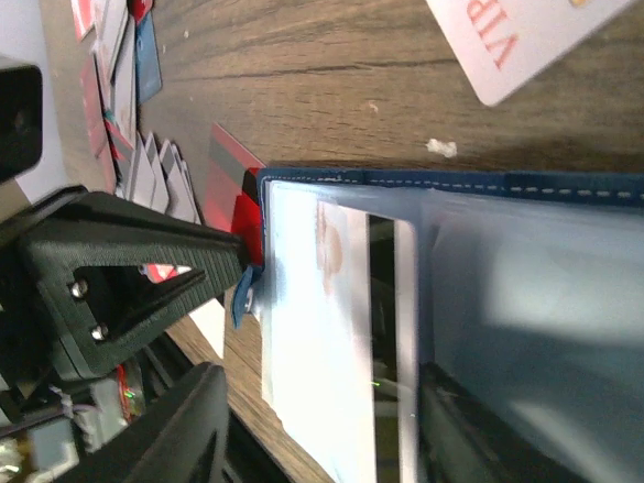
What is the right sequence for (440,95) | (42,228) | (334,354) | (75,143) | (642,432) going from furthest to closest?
(75,143) > (42,228) > (334,354) > (440,95) > (642,432)

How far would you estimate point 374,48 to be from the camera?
0.11m

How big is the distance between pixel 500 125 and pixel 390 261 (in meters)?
0.04

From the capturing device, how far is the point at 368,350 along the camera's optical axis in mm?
104

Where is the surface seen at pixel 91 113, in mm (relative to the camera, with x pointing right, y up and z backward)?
(-215, 119, -391)

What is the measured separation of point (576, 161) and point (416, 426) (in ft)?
0.20

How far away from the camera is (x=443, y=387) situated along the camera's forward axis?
81 mm

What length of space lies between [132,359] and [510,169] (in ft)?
1.29

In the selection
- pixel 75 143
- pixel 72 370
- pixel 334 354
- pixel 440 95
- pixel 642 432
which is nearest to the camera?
pixel 642 432

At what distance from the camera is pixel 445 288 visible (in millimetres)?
95

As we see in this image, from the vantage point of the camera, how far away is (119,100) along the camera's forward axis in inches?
11.99

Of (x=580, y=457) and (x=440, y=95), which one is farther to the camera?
(x=440, y=95)

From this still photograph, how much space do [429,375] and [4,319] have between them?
0.15 meters

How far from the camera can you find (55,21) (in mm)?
465

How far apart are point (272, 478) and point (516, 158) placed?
215mm

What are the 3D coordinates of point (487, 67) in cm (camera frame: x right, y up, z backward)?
(3.5, 3.7, -9.0)

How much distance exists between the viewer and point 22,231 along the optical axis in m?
0.15

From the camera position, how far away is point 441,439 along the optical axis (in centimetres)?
8.0

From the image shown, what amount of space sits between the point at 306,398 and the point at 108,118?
1.031ft

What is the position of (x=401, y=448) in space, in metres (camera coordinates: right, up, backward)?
(0.017, -0.046, -0.096)

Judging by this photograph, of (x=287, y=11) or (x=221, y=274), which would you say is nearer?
(x=287, y=11)

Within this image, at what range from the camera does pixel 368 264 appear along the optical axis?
102 mm
